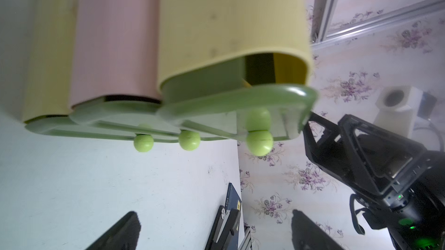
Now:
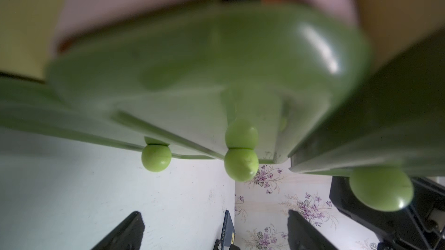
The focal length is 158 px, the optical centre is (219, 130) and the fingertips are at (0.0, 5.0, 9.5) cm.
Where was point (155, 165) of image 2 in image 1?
[142, 147]
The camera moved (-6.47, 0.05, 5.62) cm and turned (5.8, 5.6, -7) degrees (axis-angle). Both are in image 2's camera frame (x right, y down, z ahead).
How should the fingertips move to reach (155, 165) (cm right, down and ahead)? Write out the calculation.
In image 1: (142, 147)
Lens distortion: small
With the camera's turn undone = (142, 147) rotated by (-5.8, -5.6, 7) degrees = (118, 154)
Parallax in x = 118 − 155 = -37 px
Pixels from centre = 118 − 219 = -101 px
Depth = (focal length × move right − pixels from centre × move ahead) ÷ parallax = (158 × (-6.47) − (-101) × 5.62) ÷ (-37) = (-1022.26 − (-567.62)) ÷ (-37) = -454.64 ÷ (-37) = 12.3 cm
Right of the camera ≈ -4.9 cm
Down from the camera ≈ 2.5 cm
Offset = (right, down, depth) − fingertips = (-4.9, 2.5, 12.3) − (0.0, 5.0, 9.5) = (-4.9, -2.5, 2.8) cm
If I closed now, would that point be between the fingertips? no
